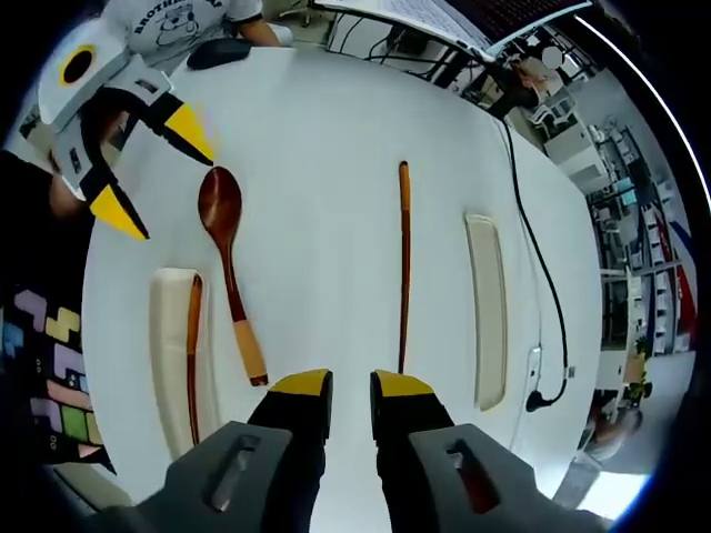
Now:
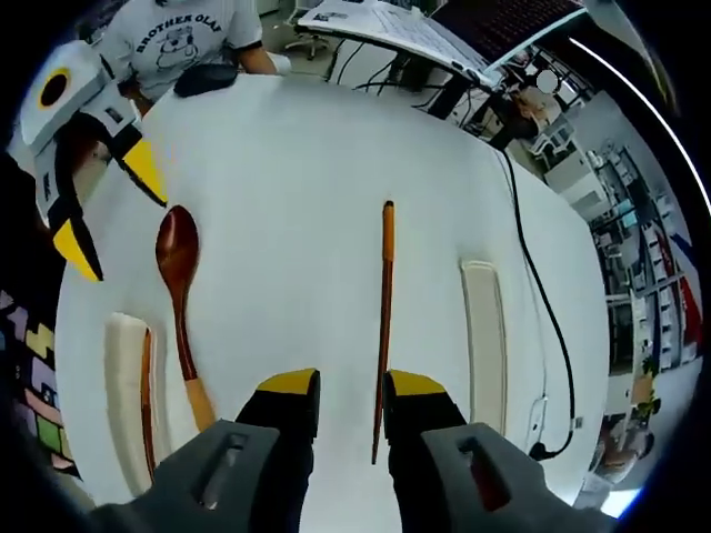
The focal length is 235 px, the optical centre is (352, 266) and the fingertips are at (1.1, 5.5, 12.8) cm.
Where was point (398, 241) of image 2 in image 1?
[413, 195]
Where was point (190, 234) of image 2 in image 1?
[233, 191]
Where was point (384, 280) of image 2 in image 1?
[403, 227]
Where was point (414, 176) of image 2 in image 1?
[423, 140]
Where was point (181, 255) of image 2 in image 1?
[225, 208]
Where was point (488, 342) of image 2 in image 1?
[490, 290]
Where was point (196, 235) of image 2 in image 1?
[238, 191]
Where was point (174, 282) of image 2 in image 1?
[221, 233]
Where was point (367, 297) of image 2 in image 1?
[390, 242]
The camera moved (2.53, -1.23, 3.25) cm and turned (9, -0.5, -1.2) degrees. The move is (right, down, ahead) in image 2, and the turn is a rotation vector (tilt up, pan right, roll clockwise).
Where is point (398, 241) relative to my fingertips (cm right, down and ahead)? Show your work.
In image 1: (413, 195)
Lens distortion: too large to triangulate
Estimated depth: about 20.9 cm
Right of the camera = (x - centre x) * depth / focal length = (398 - 352) * 20.9 / 235 = 4.1 cm
Down from the camera = (y - centre y) * depth / focal length = (241 - 266) * 20.9 / 235 = -2.2 cm
Offset = (right, down, depth) - fingertips = (4.1, -2.2, 20.9) - (1.1, 5.5, 12.8) = (3.0, -7.7, 8.1) cm
Between the fingers? no
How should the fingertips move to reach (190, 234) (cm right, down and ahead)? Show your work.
In image 1: (233, 191)
Lens distortion: too large to triangulate
Estimated depth: about 14.5 cm
Right of the camera: about -12.2 cm
Down from the camera: about -2.4 cm
Offset = (right, down, depth) - fingertips = (-12.2, -2.4, 14.5) - (1.1, 5.5, 12.8) = (-13.3, -7.9, 1.7) cm
Between the fingers? no
